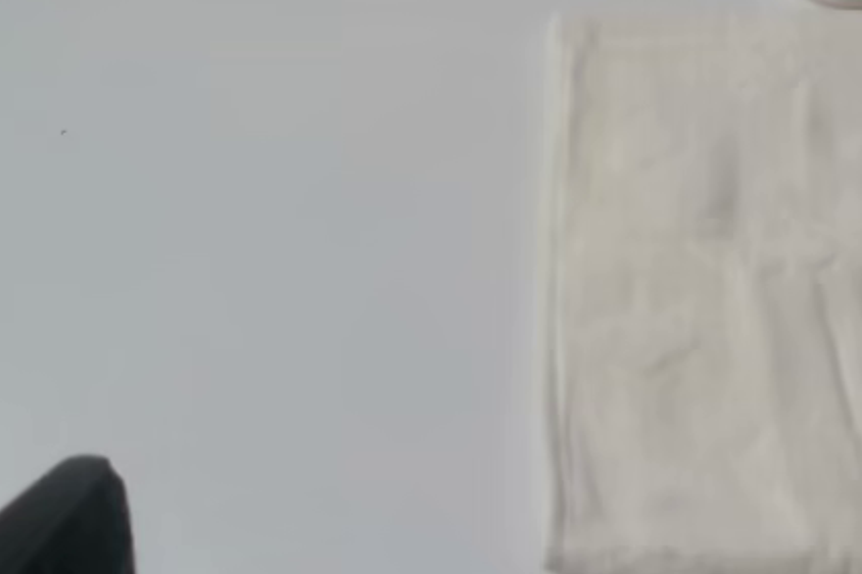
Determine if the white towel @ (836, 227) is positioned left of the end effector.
no
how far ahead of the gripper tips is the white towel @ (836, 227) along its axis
28.5 cm
